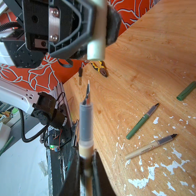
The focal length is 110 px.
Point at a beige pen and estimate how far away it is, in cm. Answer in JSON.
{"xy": [86, 118], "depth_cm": 7.8}
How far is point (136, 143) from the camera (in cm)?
27.7
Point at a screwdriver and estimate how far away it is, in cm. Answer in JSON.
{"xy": [79, 74], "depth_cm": 61.9}
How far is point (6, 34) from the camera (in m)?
0.21
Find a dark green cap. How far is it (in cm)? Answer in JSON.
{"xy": [187, 91], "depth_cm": 26.9}
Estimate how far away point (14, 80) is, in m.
0.64
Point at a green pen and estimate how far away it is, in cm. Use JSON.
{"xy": [141, 121], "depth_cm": 29.0}
